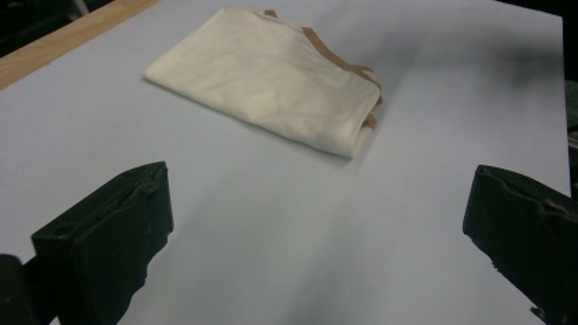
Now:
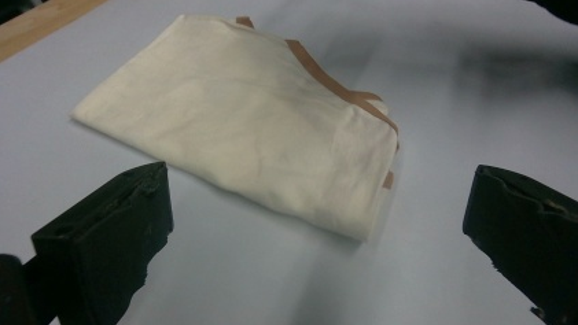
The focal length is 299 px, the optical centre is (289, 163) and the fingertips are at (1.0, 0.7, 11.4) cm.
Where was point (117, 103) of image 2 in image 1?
[175, 68]
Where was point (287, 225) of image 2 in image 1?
[296, 149]
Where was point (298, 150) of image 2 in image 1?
[307, 100]
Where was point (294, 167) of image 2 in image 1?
[303, 110]
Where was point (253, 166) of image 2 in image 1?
[273, 110]
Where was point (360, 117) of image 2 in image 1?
[354, 79]
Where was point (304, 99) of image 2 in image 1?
[313, 68]
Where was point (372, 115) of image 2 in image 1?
[363, 78]
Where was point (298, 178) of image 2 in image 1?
[306, 117]
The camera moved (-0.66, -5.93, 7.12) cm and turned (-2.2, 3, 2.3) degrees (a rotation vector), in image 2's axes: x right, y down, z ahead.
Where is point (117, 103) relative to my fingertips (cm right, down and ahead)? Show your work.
In image 1: (175, 68)
Lens distortion: small
Without the rotation = (175, 68) rotated by (2.2, -3, -2.3) degrees = (151, 58)
Disparity in y = 58 - 103 = -45 px
Pixels from centre = 58 - 163 = -105 px
Depth = (focal length * move down - pixels from centre * move ahead) / disparity = (299 * (-5.93) - (-105) * 7.12) / (-45) = (-1773.07 - (-747.6)) / (-45) = -1025.47 / (-45) = 22.8 cm
Right of the camera = (x - centre x) * depth / focal length = (117 - 289) * 22.8 / 299 = -13.1 cm
Down from the camera = (y - centre y) * depth / focal length = (103 - 163) * 22.8 / 299 = -4.6 cm
From the fingertips = (right, down, depth) - fingertips = (-13.1, -4.6, 22.8) - (1.0, 0.7, 11.4) = (-14.1, -5.3, 11.4) cm
Would closing now pinch that exact spot? no
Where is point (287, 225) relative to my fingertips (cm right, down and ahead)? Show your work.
In image 1: (296, 149)
Lens distortion: small
Without the rotation = (296, 149) rotated by (2.2, -3, -2.3) degrees = (280, 138)
Disparity in y = 138 - 225 = -87 px
Pixels from centre = 138 - 163 = -25 px
Depth = (focal length * move down - pixels from centre * move ahead) / disparity = (299 * (-5.93) - (-25) * 7.12) / (-87) = (-1773.07 - (-178)) / (-87) = -1595.07 / (-87) = 18.3 cm
Right of the camera = (x - centre x) * depth / focal length = (287 - 289) * 18.3 / 299 = -0.1 cm
Down from the camera = (y - centre y) * depth / focal length = (225 - 163) * 18.3 / 299 = 3.8 cm
From the fingertips = (right, down, depth) - fingertips = (-0.1, 3.8, 18.3) - (1.0, 0.7, 11.4) = (-1.1, 3.1, 6.9) cm
Would closing now pinch that exact spot? no
